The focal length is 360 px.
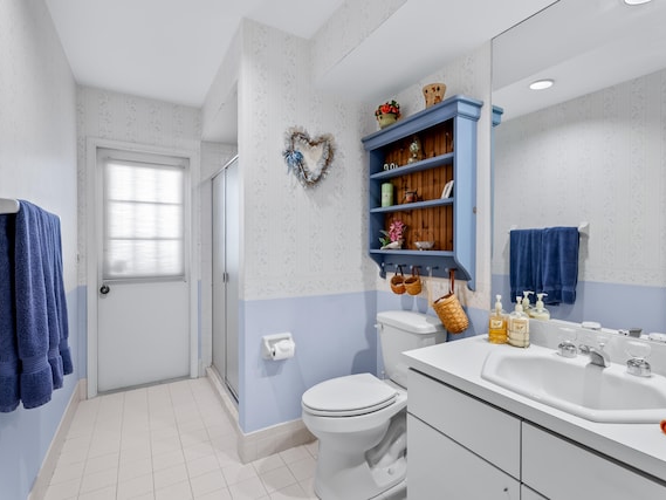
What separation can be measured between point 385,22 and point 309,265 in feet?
4.35

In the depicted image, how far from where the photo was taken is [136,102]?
9.96 ft

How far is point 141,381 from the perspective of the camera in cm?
312

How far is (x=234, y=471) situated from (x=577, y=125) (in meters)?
2.29

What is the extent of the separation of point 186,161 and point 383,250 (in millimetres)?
2059

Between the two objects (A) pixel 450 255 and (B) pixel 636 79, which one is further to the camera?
(A) pixel 450 255

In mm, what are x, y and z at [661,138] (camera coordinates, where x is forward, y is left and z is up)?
(1109, -1038, 351)

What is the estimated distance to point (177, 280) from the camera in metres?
3.24

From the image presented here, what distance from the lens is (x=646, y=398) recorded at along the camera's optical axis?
3.29 ft

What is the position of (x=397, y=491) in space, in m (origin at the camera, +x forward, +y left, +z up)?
(1.72, -0.31, -1.16)

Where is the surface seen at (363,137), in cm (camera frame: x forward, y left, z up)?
(240, -20, 75)

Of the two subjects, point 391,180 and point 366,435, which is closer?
point 366,435

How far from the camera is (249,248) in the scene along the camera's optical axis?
6.66 feet

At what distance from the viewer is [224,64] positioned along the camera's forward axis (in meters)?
2.45

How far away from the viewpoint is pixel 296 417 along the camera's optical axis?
7.17 ft

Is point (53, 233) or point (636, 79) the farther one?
point (53, 233)

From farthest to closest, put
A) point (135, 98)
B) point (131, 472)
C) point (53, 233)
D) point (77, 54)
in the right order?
point (135, 98) → point (77, 54) → point (131, 472) → point (53, 233)

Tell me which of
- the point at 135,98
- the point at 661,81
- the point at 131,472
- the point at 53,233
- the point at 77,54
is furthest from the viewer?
the point at 135,98

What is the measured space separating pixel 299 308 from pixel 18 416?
4.25ft

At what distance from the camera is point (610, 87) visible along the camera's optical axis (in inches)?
48.6

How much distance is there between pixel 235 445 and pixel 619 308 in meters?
2.09

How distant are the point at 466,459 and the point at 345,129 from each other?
1933 mm

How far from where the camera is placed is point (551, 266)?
4.68 ft
